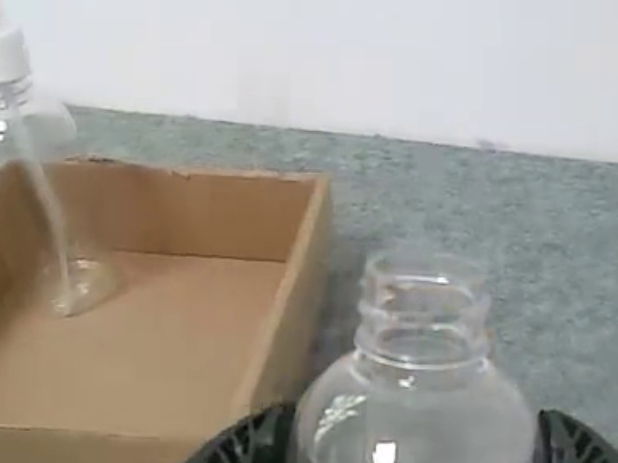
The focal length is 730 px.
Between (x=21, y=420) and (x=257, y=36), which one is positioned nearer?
(x=21, y=420)

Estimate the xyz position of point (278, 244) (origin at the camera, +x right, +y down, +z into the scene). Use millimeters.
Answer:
(-15, 6, 361)

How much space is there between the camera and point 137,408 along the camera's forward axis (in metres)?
0.30

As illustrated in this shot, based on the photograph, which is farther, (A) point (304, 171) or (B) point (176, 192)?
(A) point (304, 171)

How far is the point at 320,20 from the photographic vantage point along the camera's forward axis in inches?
17.52

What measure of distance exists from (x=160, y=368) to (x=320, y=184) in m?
0.10

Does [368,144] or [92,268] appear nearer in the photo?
[92,268]

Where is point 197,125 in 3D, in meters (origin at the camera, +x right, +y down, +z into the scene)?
(-0.072, -0.069, 0.497)

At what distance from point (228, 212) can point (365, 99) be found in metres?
0.15

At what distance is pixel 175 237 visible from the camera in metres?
0.37

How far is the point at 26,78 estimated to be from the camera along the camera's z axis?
11.94 inches

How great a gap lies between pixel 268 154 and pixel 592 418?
26.1 centimetres

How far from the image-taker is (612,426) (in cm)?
27.2

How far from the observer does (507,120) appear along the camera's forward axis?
1.458ft

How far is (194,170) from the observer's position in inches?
13.79

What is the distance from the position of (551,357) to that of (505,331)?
0.02 metres

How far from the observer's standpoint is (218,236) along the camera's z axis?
36.4cm

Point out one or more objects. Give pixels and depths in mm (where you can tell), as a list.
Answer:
- box (118, 325): 337 mm
- upright clear bottle (417, 425)
